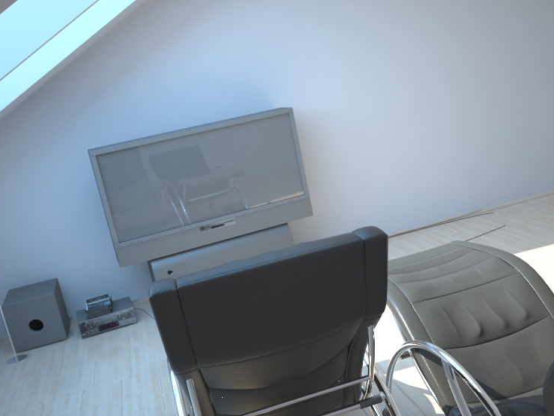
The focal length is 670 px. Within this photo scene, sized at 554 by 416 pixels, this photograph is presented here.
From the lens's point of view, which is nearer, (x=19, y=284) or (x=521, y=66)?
(x=19, y=284)

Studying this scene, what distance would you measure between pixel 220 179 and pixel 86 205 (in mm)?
1208

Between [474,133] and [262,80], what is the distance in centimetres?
218

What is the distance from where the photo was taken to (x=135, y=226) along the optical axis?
17.7ft

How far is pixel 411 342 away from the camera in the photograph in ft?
8.90

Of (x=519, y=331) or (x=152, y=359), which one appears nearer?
(x=519, y=331)

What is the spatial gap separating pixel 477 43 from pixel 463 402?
478 cm

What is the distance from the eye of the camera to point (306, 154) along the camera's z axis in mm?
6170

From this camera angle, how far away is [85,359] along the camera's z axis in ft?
16.3

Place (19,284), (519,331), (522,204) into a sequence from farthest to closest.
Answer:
1. (522,204)
2. (19,284)
3. (519,331)

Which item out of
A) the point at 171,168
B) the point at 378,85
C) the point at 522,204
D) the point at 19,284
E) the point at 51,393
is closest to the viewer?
the point at 51,393

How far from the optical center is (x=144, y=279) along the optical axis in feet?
19.7

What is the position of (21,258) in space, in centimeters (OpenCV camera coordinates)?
(-216, 43, 575)

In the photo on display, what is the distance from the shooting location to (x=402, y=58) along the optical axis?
623cm

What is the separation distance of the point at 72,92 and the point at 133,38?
677 millimetres

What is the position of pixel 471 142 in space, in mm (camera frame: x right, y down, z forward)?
(1918, -642, 6526)

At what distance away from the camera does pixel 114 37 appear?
18.5ft

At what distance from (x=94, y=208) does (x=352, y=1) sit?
115 inches

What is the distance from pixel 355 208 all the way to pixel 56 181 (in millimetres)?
2697

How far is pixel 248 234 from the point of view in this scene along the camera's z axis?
18.7ft

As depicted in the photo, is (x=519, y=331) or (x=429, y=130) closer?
(x=519, y=331)

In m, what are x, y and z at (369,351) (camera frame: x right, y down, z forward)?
(0.33, 0.51, 2.34)

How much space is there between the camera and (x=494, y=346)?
2.81 meters
